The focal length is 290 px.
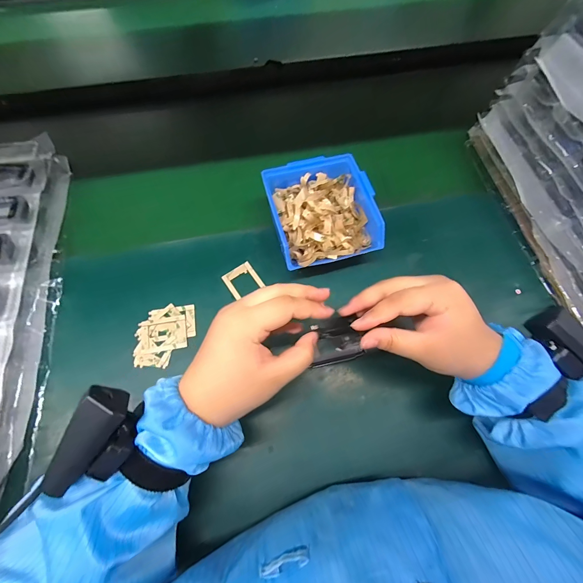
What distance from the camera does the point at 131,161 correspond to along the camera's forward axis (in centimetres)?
73.2

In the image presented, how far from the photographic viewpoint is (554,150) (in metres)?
0.351

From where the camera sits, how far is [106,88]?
63.3 centimetres

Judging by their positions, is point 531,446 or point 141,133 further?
point 141,133

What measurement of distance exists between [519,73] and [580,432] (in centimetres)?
42.2

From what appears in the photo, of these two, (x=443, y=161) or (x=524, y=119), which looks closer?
(x=524, y=119)

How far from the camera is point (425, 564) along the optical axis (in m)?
0.191

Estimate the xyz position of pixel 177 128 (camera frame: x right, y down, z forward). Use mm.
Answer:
(-288, -410, 738)

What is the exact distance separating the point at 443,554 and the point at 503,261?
0.381m

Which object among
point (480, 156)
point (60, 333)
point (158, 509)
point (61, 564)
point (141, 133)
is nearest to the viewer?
point (61, 564)

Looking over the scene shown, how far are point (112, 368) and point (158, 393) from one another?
0.154 metres

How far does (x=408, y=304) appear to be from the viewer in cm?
24.5

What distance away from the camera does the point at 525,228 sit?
40.1cm

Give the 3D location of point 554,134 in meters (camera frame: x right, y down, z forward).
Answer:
(0.313, -0.187, 0.349)

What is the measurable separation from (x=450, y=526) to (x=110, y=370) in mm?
357

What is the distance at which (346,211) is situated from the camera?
37.4 centimetres

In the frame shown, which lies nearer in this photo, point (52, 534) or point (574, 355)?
point (52, 534)

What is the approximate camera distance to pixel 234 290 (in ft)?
1.231

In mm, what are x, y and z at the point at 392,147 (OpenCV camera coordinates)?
(221, -316, 643)

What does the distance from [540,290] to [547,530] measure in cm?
29.0

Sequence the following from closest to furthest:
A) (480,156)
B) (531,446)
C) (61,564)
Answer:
1. (61,564)
2. (531,446)
3. (480,156)

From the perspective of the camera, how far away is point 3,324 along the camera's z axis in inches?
12.67

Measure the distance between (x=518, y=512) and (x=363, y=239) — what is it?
293 millimetres
